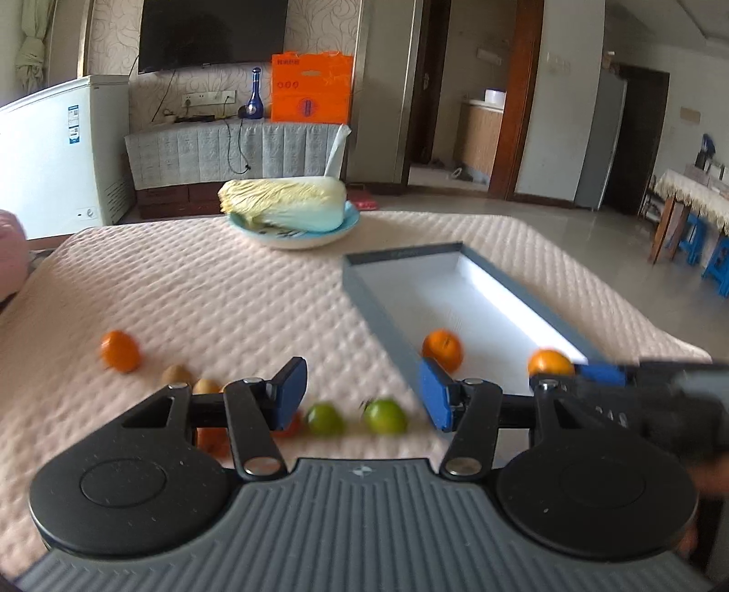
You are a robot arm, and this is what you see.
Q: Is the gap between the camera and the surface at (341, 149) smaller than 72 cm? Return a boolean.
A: False
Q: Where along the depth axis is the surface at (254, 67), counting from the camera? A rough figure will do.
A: Around 166 cm.
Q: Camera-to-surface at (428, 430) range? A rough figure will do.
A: Around 24 cm.
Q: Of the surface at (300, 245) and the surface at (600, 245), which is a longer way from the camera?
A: The surface at (600, 245).
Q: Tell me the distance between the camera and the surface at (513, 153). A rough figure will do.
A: Around 241 cm.
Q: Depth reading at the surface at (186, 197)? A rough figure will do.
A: Around 164 cm.
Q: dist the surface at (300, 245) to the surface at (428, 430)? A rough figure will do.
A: Around 31 cm.
